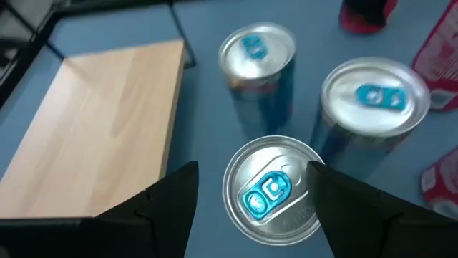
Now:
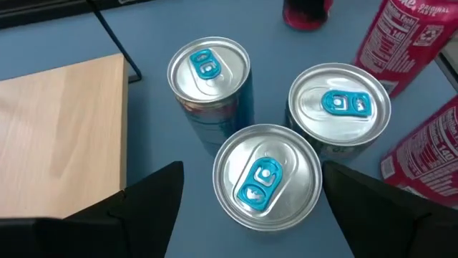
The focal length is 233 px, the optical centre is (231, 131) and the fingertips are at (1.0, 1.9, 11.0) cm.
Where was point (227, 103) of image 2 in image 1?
[267, 83]
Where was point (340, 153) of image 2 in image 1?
[369, 143]
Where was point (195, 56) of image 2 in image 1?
[245, 39]
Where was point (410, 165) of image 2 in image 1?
[453, 176]
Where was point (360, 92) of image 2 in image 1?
[397, 88]
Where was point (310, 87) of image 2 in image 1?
[347, 79]
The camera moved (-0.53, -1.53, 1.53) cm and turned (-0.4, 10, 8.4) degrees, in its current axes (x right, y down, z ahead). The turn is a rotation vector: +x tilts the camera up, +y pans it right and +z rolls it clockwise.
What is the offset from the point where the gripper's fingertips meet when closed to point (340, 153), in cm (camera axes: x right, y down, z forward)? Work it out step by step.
Match in image 1: (369, 143)
Lens distortion: small
With the camera's turn undone = (369, 143) rotated by (0.4, -10, -8.4) degrees = (319, 125)
Parallax in y = 125 - 153 = -28 px
Pixels from centre = 125 - 131 = -6 px
Depth = (focal length · move down - pixels from centre · move ahead) / parallax = (233 · (-1.53) - (-6) · 1.53) / (-28) = (-356.49 - (-9.18)) / (-28) = -347.31 / (-28) = 12.4 cm
Right of the camera = (x - centre x) · depth / focal length = (340 - 231) · 12.4 / 233 = 5.8 cm
Down from the camera = (y - centre y) · depth / focal length = (153 - 131) · 12.4 / 233 = 1.2 cm
From the fingertips = (right, down, depth) - fingertips = (5.8, 1.2, 12.4) - (1.0, 1.9, 11.0) = (4.8, -0.7, 1.4) cm
Is that point where the fingertips would close? no
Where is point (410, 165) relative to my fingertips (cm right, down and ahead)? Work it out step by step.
Match in image 1: (453, 176)
Lens distortion: small
With the camera's turn undone = (453, 176) rotated by (0.4, -10, -8.4) degrees = (389, 143)
Parallax in y = 143 - 165 = -22 px
Pixels from centre = 143 - 131 = 12 px
Depth = (focal length · move down - pixels from centre · move ahead) / parallax = (233 · (-1.53) - 12 · 1.53) / (-22) = (-356.49 - 18.36) / (-22) = -374.85 / (-22) = 17.0 cm
Right of the camera ≈ 13.3 cm
Down from the camera ≈ 2.5 cm
From the fingertips = (right, down, depth) - fingertips = (13.3, 2.5, 17.0) - (1.0, 1.9, 11.0) = (12.3, 0.6, 6.0) cm
Is that point where the fingertips would close? no
